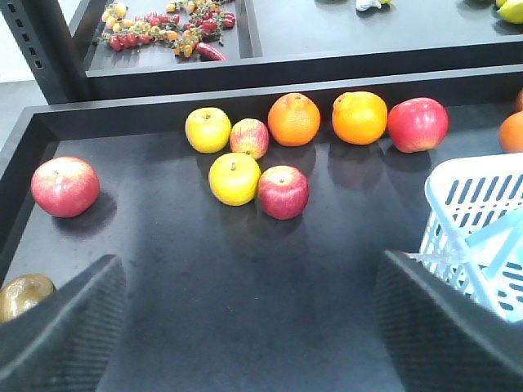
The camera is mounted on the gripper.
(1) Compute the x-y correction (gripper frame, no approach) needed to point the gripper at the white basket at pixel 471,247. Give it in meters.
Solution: The gripper should go 0.210 m right and 0.130 m down.
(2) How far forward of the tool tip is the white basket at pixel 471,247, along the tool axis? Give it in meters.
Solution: That'd be 0.227 m.
